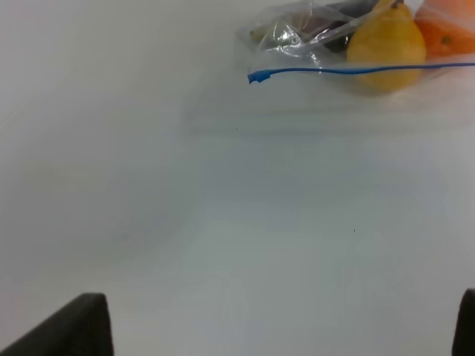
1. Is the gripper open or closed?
The gripper is open.
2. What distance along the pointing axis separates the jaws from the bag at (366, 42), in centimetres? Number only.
41.8
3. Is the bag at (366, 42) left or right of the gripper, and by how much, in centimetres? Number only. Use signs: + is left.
-9.2
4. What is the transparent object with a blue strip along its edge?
A clear zip-top plastic bag
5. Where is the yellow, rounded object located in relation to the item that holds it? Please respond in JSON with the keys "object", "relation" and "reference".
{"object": "yellow rounded object", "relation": "in", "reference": "clear plastic bag"}
